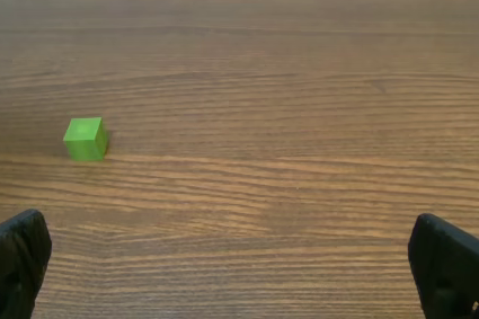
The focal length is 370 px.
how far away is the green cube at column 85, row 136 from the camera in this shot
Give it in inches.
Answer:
roughly 12.1 inches
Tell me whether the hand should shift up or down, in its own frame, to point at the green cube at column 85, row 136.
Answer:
down
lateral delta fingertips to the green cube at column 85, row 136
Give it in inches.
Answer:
left 4.8 inches
